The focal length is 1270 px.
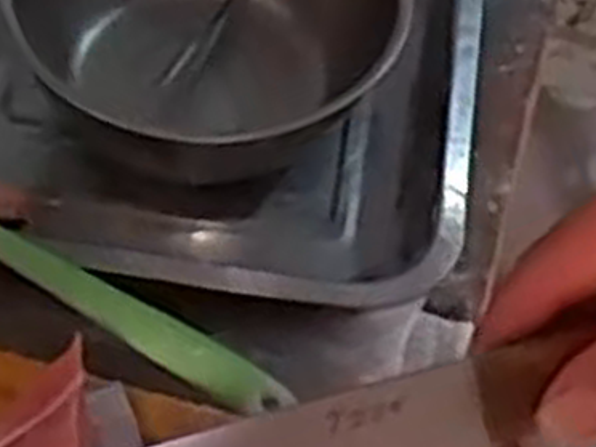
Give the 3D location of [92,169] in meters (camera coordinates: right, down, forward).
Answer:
(-0.089, -0.024, 0.544)

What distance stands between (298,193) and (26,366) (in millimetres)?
160

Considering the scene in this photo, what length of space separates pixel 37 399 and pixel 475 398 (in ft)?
0.481

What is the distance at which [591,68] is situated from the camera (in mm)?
1028

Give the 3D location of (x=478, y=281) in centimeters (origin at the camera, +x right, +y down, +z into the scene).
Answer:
(7.6, 2.5, 55.6)

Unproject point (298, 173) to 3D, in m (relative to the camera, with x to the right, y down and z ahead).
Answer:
(0.000, -0.022, 0.572)

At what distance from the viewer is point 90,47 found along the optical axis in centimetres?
58.0

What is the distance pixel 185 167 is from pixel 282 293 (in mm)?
71

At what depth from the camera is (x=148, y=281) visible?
0.495m

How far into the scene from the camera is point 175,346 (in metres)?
0.473

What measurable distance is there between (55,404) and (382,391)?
4.64 inches

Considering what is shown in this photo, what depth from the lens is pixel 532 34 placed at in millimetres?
633

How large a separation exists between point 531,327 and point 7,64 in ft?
1.053

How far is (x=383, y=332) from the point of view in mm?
506

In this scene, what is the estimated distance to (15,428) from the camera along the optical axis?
415mm

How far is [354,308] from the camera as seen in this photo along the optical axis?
50.1 centimetres

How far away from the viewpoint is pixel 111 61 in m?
0.575
